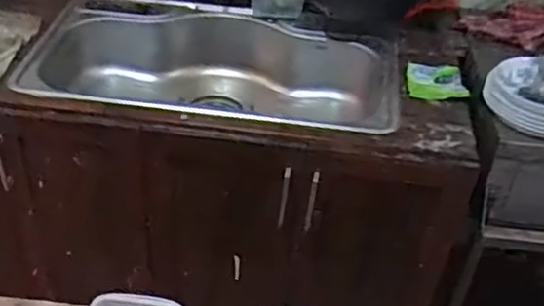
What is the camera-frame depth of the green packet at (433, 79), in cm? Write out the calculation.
Edges: (406, 87), (469, 91)
Real span across the line of sight ≈ 13.8 cm
Span in the image = √((469 − 406)² + (91 − 87)²) = 63 px
Focal length ≈ 650 px
Depth = focal length × real span / span in the image = 650 × 13.8 / 63 = 142.4 cm
